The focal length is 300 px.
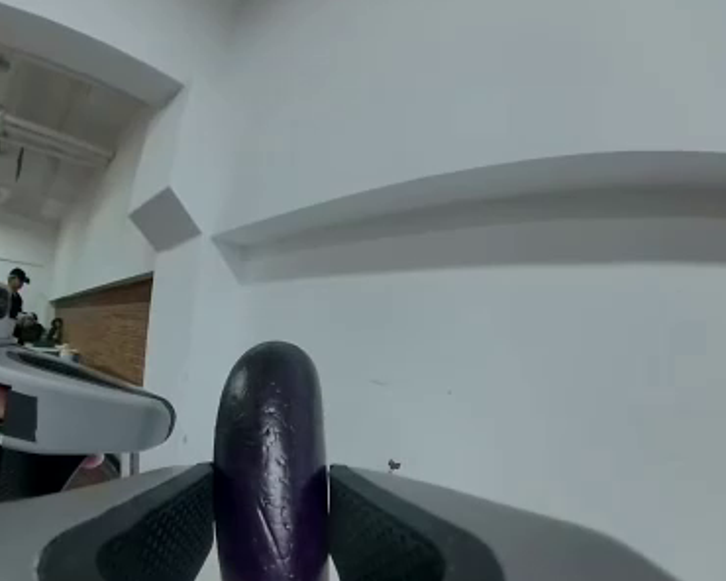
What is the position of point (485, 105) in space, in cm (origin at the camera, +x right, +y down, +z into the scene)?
(28.2, -39.5, 61.0)

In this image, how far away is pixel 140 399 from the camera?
0.10m

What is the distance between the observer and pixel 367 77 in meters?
0.77

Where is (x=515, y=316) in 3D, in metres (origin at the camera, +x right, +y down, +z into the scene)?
(0.340, 0.053, 0.665)

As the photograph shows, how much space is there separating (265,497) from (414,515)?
0.05 meters

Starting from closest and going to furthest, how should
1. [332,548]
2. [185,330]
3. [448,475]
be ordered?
[332,548], [448,475], [185,330]

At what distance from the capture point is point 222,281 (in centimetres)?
103.1

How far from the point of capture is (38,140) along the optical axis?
166.0 centimetres

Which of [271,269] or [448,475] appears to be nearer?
[448,475]

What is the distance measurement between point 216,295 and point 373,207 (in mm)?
647

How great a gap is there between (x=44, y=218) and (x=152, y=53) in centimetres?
609.1

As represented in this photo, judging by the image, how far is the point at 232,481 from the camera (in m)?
0.09

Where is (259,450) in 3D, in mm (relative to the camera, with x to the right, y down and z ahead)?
(-35, 59, 94)

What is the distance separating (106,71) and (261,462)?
161.3 centimetres

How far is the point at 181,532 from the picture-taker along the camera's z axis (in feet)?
0.21

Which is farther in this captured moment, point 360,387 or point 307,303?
point 307,303

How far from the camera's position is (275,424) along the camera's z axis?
0.331 feet

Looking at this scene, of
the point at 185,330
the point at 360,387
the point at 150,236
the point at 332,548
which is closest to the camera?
the point at 332,548

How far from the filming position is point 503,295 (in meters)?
0.69

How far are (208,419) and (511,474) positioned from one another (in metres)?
0.95

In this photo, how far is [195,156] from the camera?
3.143 ft

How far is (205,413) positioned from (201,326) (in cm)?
32.5

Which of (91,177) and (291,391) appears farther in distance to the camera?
(91,177)
